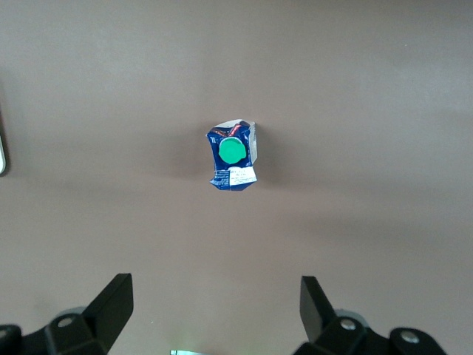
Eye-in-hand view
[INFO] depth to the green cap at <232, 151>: 14.4 inches.
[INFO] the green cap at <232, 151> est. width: 1.3 inches.
